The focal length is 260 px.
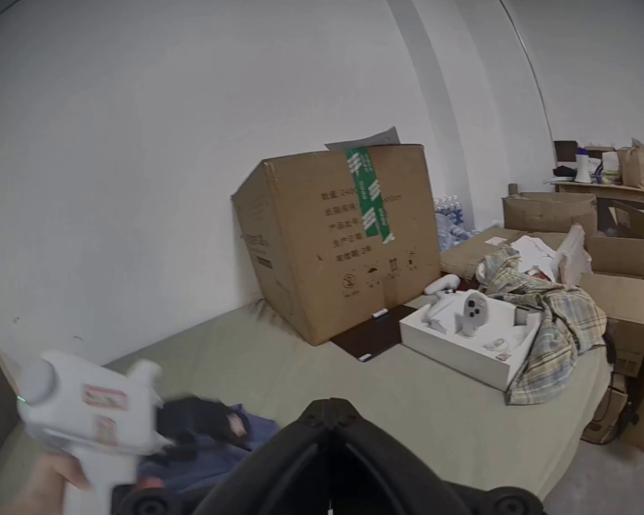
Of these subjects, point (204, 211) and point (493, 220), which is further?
point (493, 220)

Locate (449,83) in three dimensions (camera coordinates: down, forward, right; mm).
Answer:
(-1317, 1516, 903)

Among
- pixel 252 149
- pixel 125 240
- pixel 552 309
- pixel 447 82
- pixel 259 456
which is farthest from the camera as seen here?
pixel 447 82

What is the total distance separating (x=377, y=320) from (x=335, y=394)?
1.029 ft

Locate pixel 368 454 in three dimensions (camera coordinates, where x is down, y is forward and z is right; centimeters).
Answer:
(5.9, 6.2, 1.4)

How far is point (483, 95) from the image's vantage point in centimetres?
172.2

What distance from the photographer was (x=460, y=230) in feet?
4.158

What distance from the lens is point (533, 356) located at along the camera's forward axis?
35.0 cm

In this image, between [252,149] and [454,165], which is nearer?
[252,149]

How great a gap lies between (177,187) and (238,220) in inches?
12.72

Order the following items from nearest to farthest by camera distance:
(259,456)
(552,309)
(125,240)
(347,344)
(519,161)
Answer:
(259,456), (552,309), (347,344), (125,240), (519,161)

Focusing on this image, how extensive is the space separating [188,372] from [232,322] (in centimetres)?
33.9

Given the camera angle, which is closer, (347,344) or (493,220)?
(347,344)

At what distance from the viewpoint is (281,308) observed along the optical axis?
899mm

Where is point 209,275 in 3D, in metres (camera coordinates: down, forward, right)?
(0.072, 1.115, -0.513)

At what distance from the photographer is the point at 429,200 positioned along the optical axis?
32.00 inches

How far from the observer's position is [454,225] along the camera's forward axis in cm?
138.3

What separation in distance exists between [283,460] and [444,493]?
0.047 metres

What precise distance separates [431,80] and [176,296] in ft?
7.029

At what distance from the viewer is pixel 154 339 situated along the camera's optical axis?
0.994 metres

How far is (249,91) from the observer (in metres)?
1.112

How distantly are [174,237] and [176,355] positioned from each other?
508mm

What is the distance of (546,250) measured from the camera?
0.702 meters
